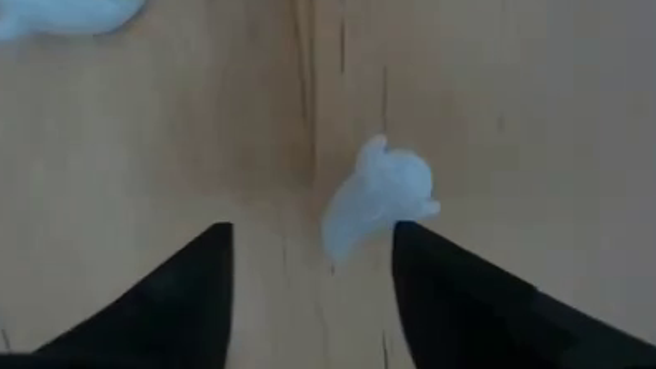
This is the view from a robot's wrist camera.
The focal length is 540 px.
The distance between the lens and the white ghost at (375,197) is 12.6 cm.
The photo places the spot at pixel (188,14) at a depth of 11.3 cm.
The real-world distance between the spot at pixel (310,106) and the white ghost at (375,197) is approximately 2.6 cm.
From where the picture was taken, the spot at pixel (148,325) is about 6.4 cm away.
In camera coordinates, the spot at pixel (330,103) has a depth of 12.0 cm.
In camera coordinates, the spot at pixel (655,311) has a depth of 13.6 cm.
